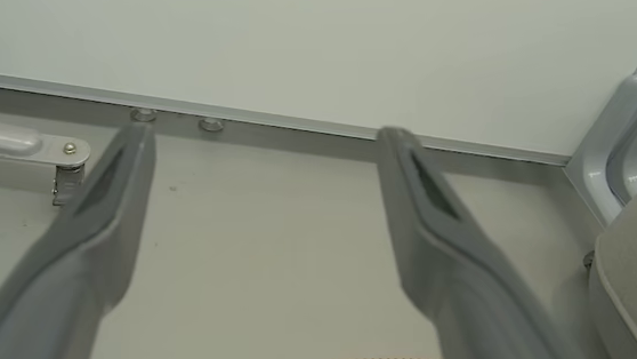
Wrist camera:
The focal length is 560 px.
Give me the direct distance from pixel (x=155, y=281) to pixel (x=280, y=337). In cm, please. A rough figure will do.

16 centimeters

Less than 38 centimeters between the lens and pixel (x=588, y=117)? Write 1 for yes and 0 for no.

0

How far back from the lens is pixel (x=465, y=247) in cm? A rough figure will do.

9 centimeters

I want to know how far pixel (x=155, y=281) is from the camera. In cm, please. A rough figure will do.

66 centimeters

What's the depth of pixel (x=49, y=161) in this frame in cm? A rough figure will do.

65 centimeters

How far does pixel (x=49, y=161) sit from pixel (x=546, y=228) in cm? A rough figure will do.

74 centimeters

